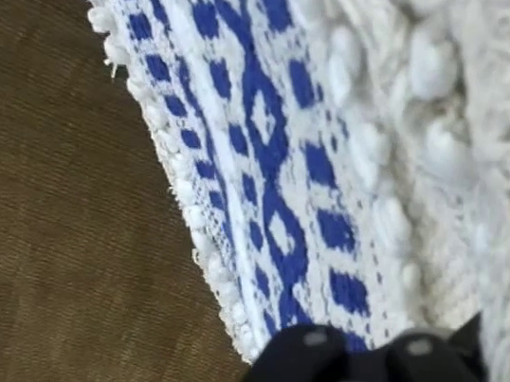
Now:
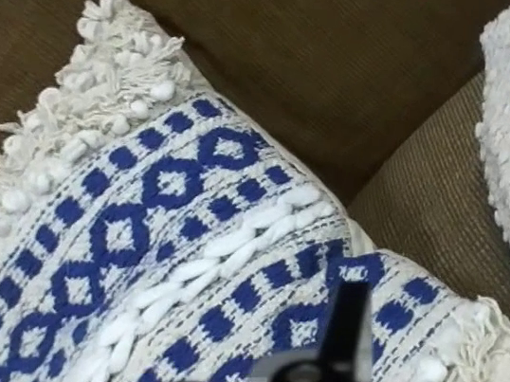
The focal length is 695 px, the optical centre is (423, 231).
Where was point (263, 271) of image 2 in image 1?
out of view
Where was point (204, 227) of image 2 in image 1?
out of view
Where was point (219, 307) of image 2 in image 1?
out of view
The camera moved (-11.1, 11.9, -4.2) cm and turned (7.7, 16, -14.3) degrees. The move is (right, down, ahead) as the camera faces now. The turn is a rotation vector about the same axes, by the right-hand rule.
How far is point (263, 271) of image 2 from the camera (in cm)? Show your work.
Same point in image 1: out of view, so can't triangulate
Estimated depth ≈ 36.9 cm
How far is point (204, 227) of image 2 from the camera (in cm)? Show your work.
Same point in image 1: out of view, so can't triangulate
Estimated depth ≈ 38.6 cm
